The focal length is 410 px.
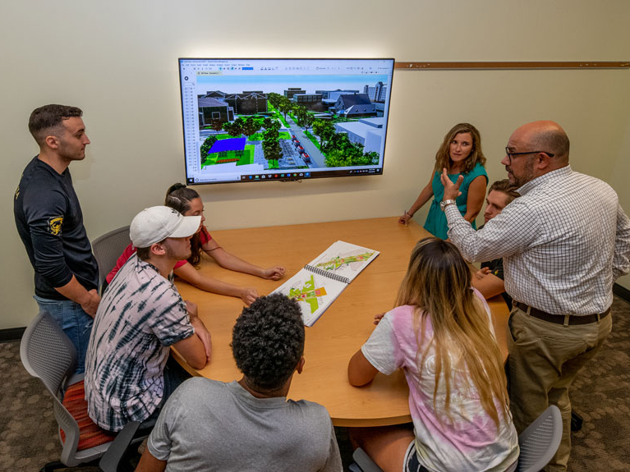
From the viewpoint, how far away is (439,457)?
1.33 metres

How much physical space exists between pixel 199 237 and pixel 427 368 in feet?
4.86

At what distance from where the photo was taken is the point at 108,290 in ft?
5.21

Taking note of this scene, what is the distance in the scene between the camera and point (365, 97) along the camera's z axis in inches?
108

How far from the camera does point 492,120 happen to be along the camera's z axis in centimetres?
312

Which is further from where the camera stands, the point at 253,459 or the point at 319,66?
the point at 319,66

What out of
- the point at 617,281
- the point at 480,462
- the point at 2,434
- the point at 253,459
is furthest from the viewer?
the point at 617,281

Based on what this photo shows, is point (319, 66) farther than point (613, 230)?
Yes

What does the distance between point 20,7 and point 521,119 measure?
3.32 m

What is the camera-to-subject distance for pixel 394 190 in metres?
3.17

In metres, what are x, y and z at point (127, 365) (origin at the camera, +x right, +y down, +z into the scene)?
(-0.69, 0.48, 1.52)

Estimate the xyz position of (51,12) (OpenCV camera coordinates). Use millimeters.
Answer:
(-1434, -1215, 2237)

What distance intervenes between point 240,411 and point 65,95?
87.8 inches

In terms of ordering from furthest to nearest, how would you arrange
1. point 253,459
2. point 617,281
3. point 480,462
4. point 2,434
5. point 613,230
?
point 617,281, point 2,434, point 613,230, point 480,462, point 253,459

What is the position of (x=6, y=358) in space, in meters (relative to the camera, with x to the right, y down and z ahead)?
(-2.06, 0.82, 2.75)

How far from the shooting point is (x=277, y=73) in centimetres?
257

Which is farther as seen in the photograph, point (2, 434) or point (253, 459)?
point (2, 434)

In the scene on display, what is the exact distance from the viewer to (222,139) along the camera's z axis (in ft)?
8.57

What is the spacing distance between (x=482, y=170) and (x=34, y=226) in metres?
2.50

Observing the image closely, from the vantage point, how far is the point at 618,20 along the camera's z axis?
10.1ft

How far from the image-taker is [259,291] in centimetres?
209

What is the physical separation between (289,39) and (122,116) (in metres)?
1.13

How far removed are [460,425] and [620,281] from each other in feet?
10.4
